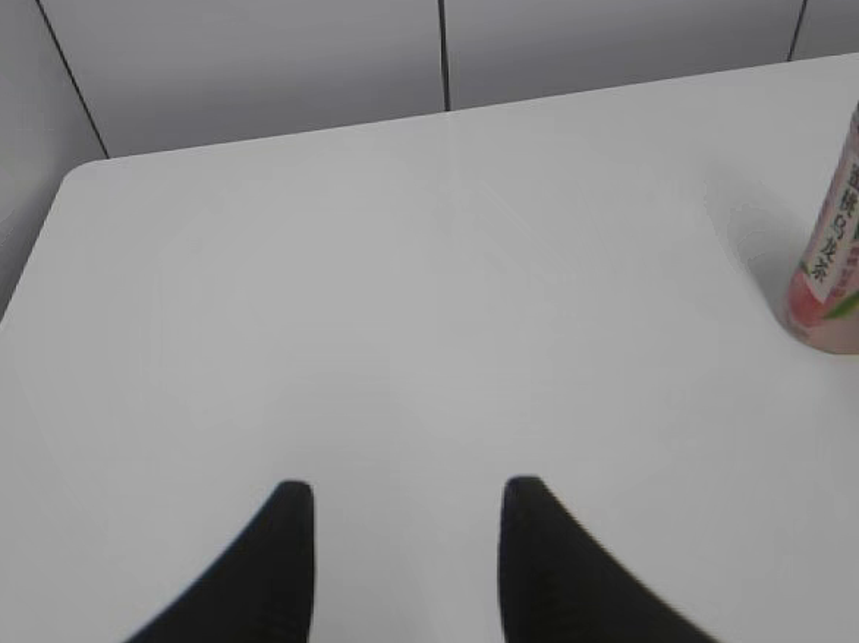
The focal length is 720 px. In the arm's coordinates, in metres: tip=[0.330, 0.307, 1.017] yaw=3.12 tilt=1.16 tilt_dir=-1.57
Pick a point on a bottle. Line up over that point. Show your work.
Bottle: at (828, 273)
Spot straight below the gripper: below the image
Gap right in the image ≈ 0.250 m
Gap up in the image ≈ 0.272 m
Image right, in the arm's axes = (cos(yaw), sin(yaw)) = (cos(3.12), sin(3.12)) = (-1.000, 0.022)
Image up, in the arm's axes = (-sin(yaw), cos(yaw)) = (-0.022, -1.000)
Move = gap right × image right + gap up × image up = 0.250 × (-1.000, 0.022) + 0.272 × (-0.022, -1.000) = (-0.256, -0.267) m
Target = tip + move = (0.330, 0.307) + (-0.256, -0.267) = (0.074, 0.040) m
Distance to move = √((-0.256)² + (-0.267)²) = 0.370 m
Already lined up (within 0.02 m)? 0.370 ≥ 0.02, so no
